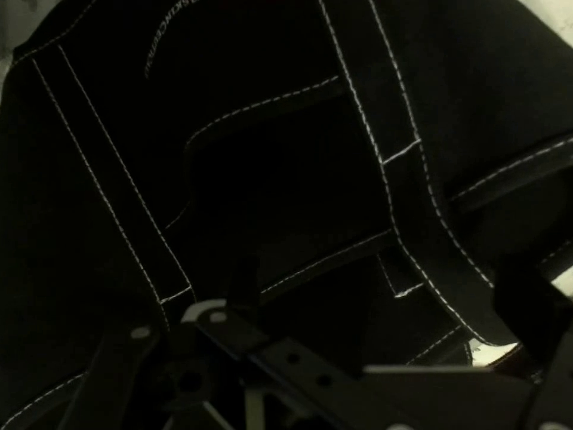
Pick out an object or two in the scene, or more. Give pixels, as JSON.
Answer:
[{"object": "bag", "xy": [277, 160]}]

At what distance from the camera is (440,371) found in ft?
0.32

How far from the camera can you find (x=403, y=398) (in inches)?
3.40

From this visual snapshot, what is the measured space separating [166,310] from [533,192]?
0.24 metres

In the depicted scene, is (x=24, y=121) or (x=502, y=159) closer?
(x=502, y=159)

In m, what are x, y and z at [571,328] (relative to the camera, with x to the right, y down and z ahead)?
(0.069, 0.027, 0.104)

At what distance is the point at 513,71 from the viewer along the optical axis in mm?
183

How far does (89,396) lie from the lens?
0.285 ft

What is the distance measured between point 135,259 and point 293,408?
0.26m

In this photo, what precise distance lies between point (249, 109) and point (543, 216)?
0.15 metres

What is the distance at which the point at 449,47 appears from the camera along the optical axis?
20.5 cm

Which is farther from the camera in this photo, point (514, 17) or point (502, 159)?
point (514, 17)

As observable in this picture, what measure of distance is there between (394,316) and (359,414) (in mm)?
199

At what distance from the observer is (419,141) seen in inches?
7.99

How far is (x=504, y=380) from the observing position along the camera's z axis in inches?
3.63

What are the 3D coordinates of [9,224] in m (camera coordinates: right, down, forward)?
(-0.191, 0.007, 0.308)

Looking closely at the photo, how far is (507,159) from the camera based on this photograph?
6.69 inches

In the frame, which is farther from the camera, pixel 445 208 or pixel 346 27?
pixel 346 27
